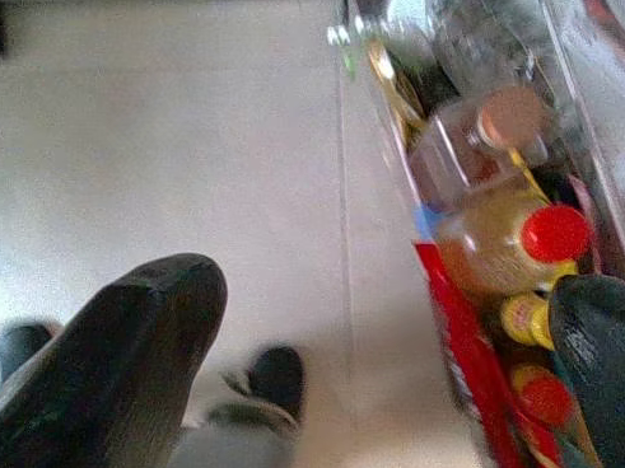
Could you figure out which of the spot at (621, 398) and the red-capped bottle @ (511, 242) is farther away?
The red-capped bottle @ (511, 242).
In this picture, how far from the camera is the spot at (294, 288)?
26.2 in.
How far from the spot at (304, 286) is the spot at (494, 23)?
15.4 in.
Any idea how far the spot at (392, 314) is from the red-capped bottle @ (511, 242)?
13.7 in.
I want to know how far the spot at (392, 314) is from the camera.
26.0 in.
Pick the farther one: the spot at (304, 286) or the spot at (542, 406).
The spot at (304, 286).
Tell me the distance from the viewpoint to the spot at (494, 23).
15.1 in.
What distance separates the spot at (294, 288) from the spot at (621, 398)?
23.5 in.
